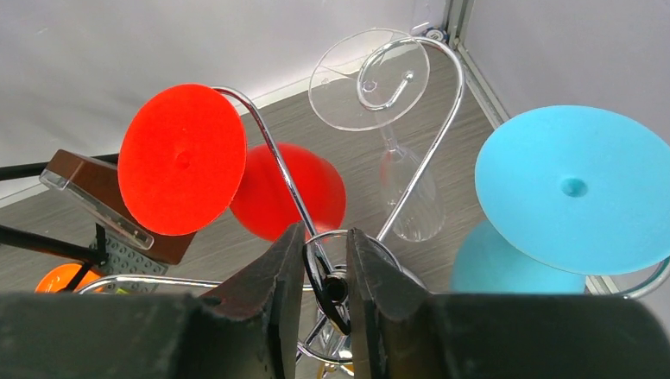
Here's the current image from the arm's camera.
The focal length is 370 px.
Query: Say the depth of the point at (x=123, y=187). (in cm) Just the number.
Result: 18.0
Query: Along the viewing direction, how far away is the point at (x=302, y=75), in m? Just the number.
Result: 0.610
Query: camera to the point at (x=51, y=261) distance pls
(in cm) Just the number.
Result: 55.1
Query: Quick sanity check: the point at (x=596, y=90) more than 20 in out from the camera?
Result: Nope.
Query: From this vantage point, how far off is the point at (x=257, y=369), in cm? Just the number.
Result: 6.5
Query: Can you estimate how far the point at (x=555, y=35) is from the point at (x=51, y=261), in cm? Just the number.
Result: 74.1
